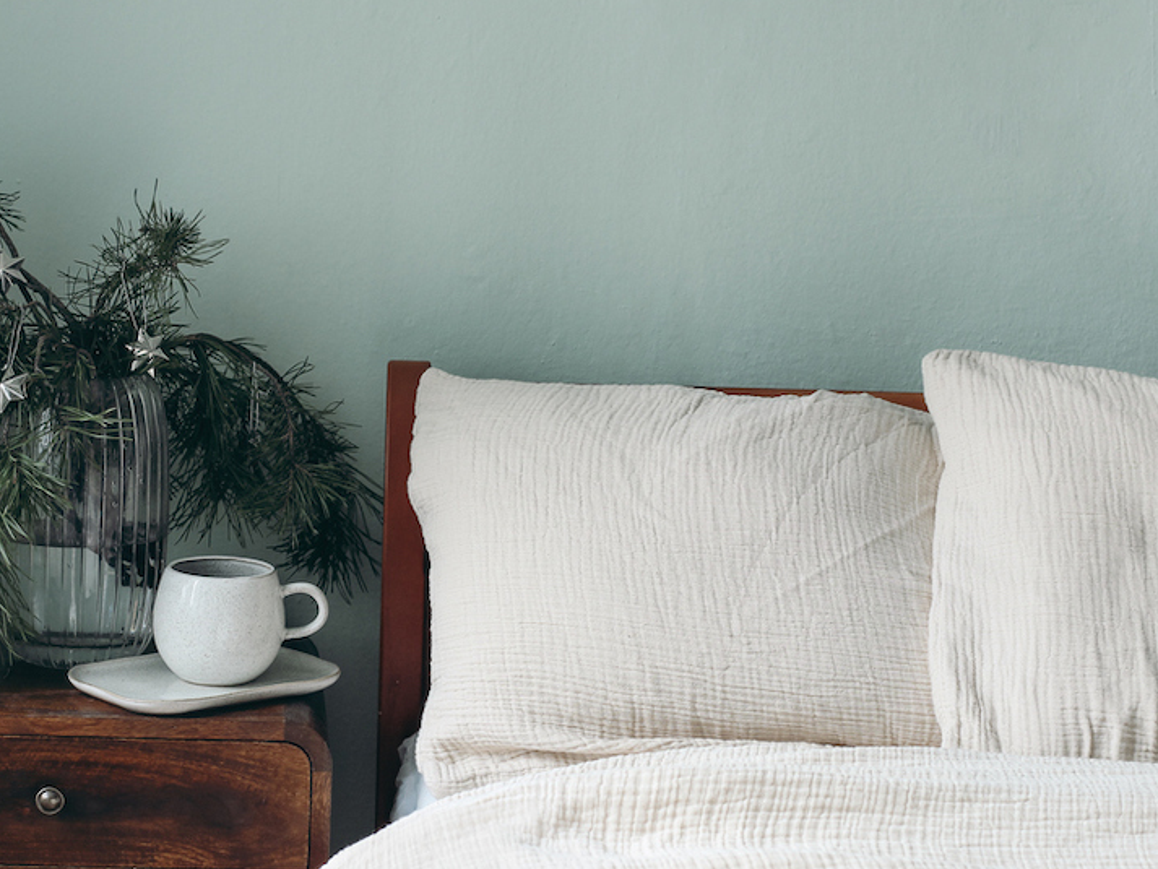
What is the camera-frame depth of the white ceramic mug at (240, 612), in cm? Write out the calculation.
Opposite edges: (153, 618), (327, 618)
True size across the line of sight ≈ 17.5 cm
Apparent size = 327 − 153 = 174 px
Focal length ≈ 1370 px
Distance = focal length × true size ÷ apparent size = 1370 × 17.5 ÷ 174 = 137.8 cm
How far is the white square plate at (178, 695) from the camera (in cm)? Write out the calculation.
Opposite edges: (69, 681), (340, 671)
True size across the line of sight ≈ 27.4 cm
Apparent size = √((340 − 69)² + (681 − 671)²) = 271 px
Distance = focal length × true size ÷ apparent size = 1370 × 27.4 ÷ 271 = 138.5 cm
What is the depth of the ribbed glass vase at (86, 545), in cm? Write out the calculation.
Opposite edges: (106, 380), (82, 663)
True size across the line of sight ≈ 30.2 cm
Apparent size = √((106 − 82)² + (663 − 380)²) = 284 px
Distance = focal length × true size ÷ apparent size = 1370 × 30.2 ÷ 284 = 145.7 cm
